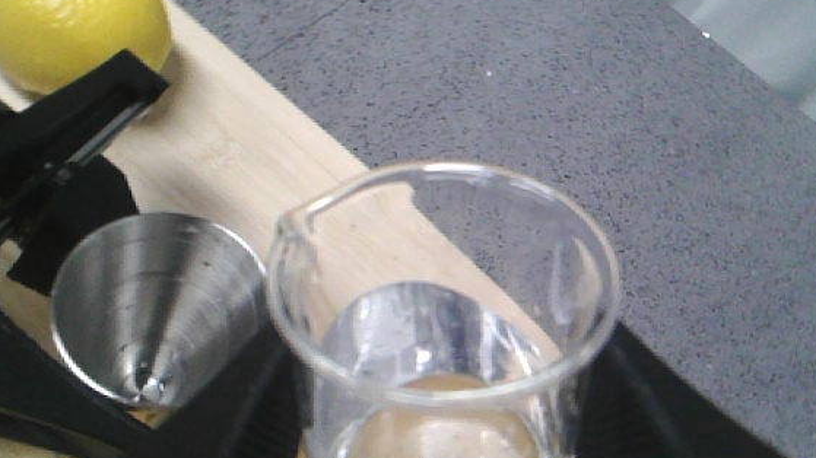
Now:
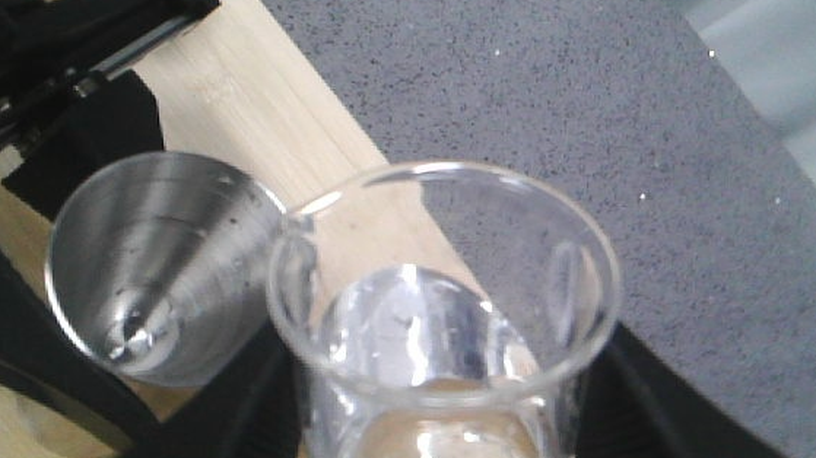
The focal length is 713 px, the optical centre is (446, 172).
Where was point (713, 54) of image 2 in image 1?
[707, 35]
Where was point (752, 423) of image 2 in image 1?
out of view
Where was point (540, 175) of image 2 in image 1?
[553, 181]
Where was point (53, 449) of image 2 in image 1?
out of view
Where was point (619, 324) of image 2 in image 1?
on the gripper
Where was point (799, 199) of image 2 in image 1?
out of view
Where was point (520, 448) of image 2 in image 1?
moved
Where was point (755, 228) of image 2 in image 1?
[786, 195]
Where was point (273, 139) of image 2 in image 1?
[283, 191]
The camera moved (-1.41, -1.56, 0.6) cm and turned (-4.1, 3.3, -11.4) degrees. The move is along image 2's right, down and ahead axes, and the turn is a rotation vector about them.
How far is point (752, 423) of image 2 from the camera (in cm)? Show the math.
Same point in image 1: out of view, so can't triangulate
Depth ~ 41.7 cm
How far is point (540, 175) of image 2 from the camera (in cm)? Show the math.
Same point in image 1: (553, 181)
Lens distortion: small
Corrected for the turn = (553, 181) rotated by (4.1, -3.3, 11.4) degrees = (513, 147)
Disparity in y = 147 - 175 = -28 px
Pixels from centre = 147 - 172 = -25 px
Depth = (focal length * move down - pixels from centre * move ahead) / disparity = (713 * (-1.56) - (-25) * 0.6) / (-28) = (-1112.28 - (-15)) / (-28) = -1097.28 / (-28) = 39.2 cm
